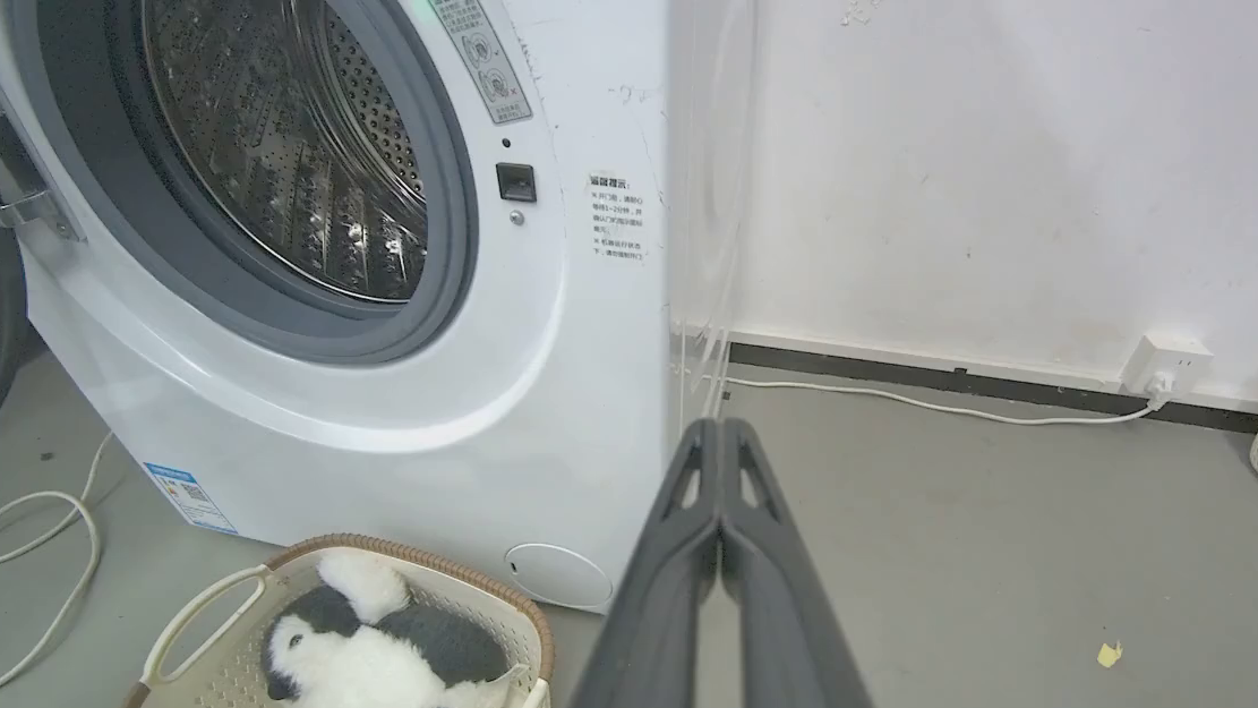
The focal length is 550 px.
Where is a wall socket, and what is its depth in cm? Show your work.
Pixel: (1174, 355)
Opposite edges: (1129, 359), (1204, 373)
Span in pixels = sqrt((1204 - 1129)^2 + (373 - 359)^2) = 76 px
Real span ≈ 11.0 cm
Distance = focal length * real span / span in pixels = 550 * 11.0 / 76 = 79.6 cm
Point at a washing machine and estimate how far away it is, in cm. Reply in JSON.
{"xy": [369, 211], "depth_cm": 57.9}
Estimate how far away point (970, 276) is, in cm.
84.0
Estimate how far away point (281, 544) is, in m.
0.643
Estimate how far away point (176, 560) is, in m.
0.659
